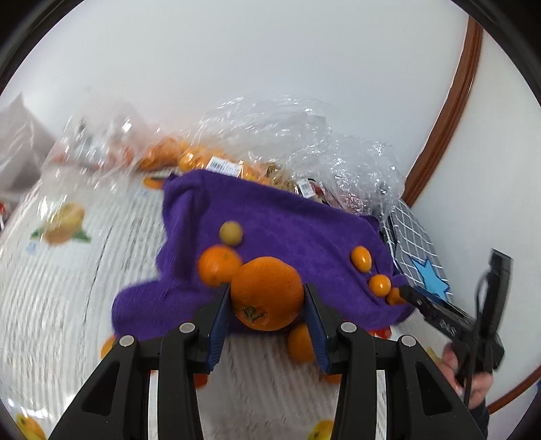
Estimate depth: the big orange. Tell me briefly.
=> Approximately 0.102 m.
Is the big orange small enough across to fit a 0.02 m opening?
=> no
